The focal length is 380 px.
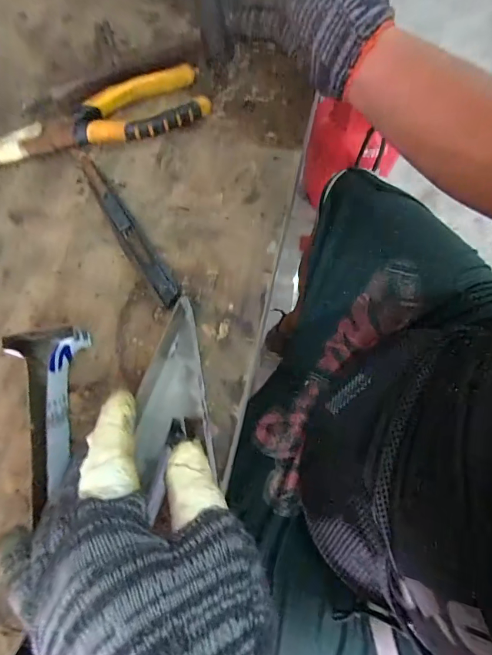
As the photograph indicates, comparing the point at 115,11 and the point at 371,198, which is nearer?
the point at 115,11

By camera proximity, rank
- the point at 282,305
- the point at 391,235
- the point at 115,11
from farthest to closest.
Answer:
the point at 282,305, the point at 391,235, the point at 115,11

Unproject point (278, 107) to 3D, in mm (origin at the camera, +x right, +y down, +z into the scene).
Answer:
(28, -185, 321)

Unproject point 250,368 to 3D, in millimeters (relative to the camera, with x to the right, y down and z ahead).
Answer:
(3, 28, 260)

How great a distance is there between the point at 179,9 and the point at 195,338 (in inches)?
12.78

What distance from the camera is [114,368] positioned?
26.1 centimetres

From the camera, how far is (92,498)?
0.544 feet

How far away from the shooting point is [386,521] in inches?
11.28

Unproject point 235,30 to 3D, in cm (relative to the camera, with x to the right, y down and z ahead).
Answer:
(-0.9, -26.8, 34.4)

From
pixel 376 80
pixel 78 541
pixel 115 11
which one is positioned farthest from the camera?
pixel 115 11

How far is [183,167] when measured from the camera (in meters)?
0.31

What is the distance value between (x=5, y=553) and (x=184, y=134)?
1.011 ft

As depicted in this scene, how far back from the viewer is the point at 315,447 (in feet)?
1.25

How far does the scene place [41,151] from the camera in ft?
1.01

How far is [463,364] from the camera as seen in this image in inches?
12.49

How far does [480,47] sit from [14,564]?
2031mm

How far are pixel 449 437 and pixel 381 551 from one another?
103 millimetres

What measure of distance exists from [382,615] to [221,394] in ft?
0.76

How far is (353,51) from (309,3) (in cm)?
4.2

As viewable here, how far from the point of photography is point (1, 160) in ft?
1.01

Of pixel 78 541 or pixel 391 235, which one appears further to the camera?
pixel 391 235

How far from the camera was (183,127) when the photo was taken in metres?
0.32

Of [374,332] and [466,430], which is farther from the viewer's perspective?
[374,332]
